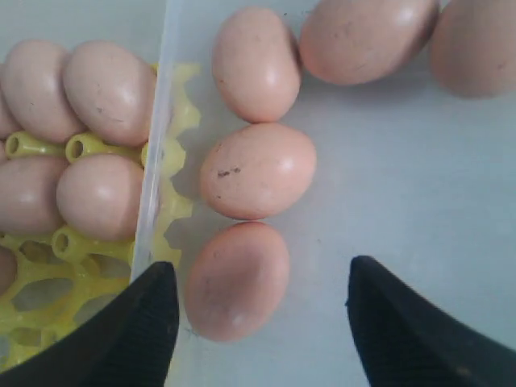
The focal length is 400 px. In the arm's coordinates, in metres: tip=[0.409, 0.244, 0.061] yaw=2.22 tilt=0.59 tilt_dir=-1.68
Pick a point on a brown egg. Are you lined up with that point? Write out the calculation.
Brown egg: pixel (110, 84)
Where the gripper would land: (327, 253)
Offset right in the picture ≈ -0.086 m
Offset up in the picture ≈ 0.077 m
Picture right, in the arm's axes = (cos(yaw), sin(yaw)) = (cos(2.22), sin(2.22)) = (-0.605, 0.797)
Picture up, in the arm's axes = (-sin(yaw), cos(yaw)) = (-0.797, -0.605)
Move = offset right * picture right + offset up * picture up = -0.086 * (-0.605, 0.797) + 0.077 * (-0.797, -0.605) = (-0.009, -0.115) m
Goal = tip + move = (0.409, 0.244) + (-0.009, -0.115) = (0.400, 0.129) m
Length of the move = sqrt((-0.009)^2 + (-0.115)^2) = 0.115 m
Lined up (within 0.02 m)? 0.115 >= 0.02, so no
